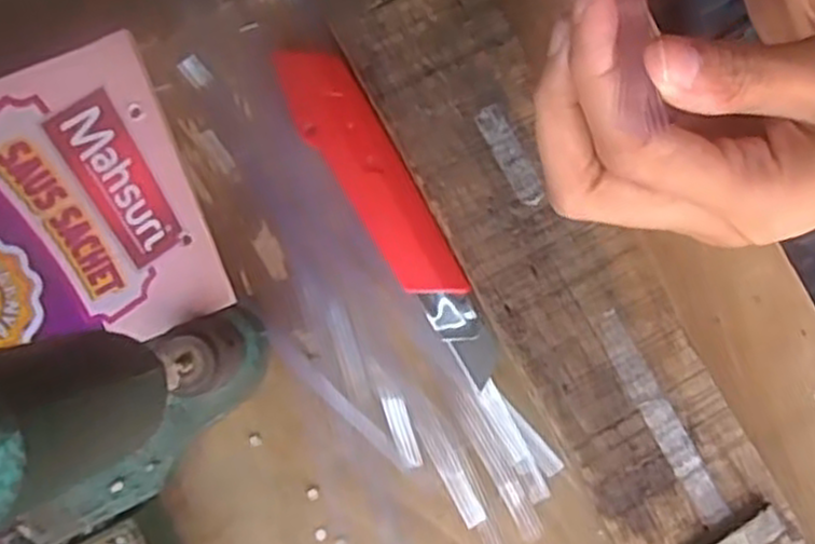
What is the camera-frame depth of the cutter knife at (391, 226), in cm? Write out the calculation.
Edges: (293, 48), (484, 387)
True size across the line of sight ~ 17.2 cm
Size in the image = sqrt((484 - 293)**2 + (387 - 48)**2) = 389 px
Focal length ~ 810 px
Depth = focal length * true size / size in the image = 810 * 17.2 / 389 = 35.8 cm
